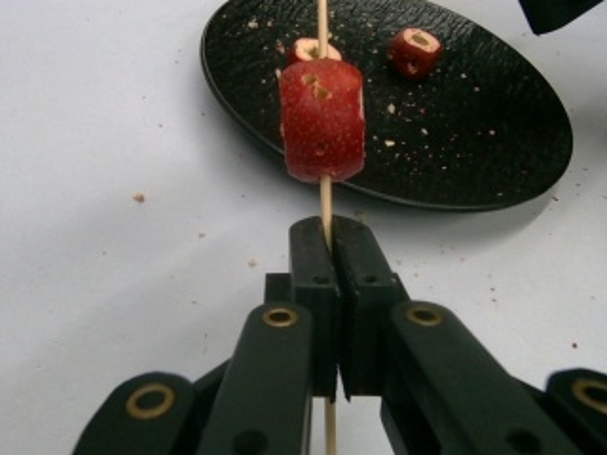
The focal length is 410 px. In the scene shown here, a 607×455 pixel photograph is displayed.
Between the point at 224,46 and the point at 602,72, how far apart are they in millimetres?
306

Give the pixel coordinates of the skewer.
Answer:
(323,200)

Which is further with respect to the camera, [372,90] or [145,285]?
[372,90]

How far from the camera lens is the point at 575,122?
0.282 meters

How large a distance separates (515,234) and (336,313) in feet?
0.514

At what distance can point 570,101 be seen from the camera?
0.981ft

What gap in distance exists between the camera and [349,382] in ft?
0.260

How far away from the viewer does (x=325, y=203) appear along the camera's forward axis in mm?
102

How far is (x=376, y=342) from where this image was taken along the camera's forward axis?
0.078 meters

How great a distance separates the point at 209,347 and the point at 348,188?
0.265ft

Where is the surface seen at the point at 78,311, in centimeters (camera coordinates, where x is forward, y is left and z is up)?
(13.6, 7.7, -2.9)

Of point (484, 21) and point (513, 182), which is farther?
point (484, 21)

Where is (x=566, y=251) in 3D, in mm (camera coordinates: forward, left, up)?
(204, -127, -11)

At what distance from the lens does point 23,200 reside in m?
0.158

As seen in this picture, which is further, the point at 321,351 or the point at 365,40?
the point at 365,40

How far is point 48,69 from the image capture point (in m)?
0.208

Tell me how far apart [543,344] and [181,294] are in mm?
144

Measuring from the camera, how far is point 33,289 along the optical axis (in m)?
0.137
